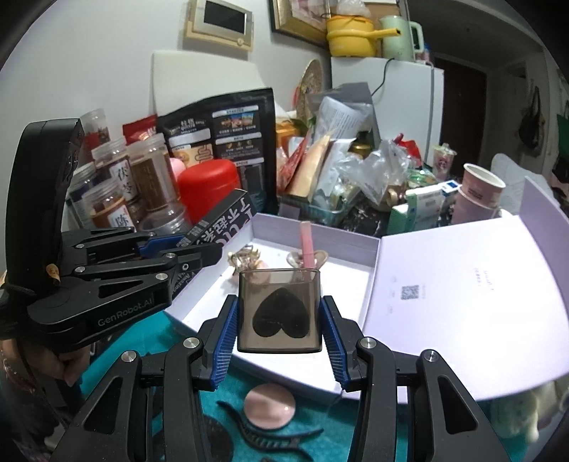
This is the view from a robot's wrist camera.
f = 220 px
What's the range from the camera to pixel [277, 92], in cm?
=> 64.3 centimetres
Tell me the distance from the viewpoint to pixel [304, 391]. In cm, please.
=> 16.8 centimetres
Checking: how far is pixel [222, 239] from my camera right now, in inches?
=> 7.0 inches
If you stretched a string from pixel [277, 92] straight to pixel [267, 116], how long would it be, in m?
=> 0.418 metres
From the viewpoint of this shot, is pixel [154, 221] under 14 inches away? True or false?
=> True
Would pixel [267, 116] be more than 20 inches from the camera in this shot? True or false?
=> False
